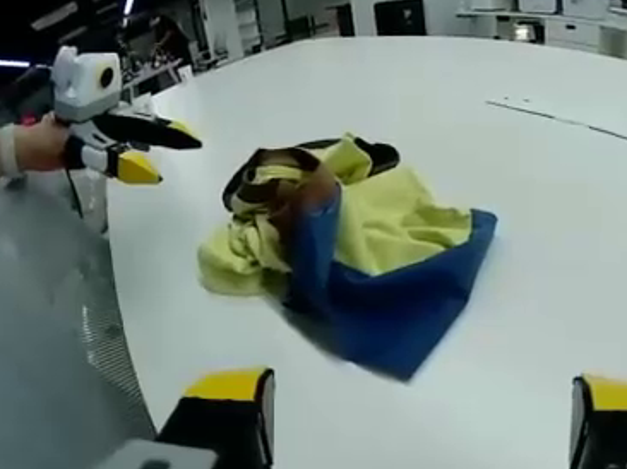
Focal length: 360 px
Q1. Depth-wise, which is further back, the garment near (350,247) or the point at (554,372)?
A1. The garment near (350,247).

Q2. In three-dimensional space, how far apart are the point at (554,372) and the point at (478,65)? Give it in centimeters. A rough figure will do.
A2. 75 cm.

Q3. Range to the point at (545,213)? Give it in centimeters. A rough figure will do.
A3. 26 cm.

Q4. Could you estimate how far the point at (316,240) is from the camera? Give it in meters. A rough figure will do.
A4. 0.23 m.

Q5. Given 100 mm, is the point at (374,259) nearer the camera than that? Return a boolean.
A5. False

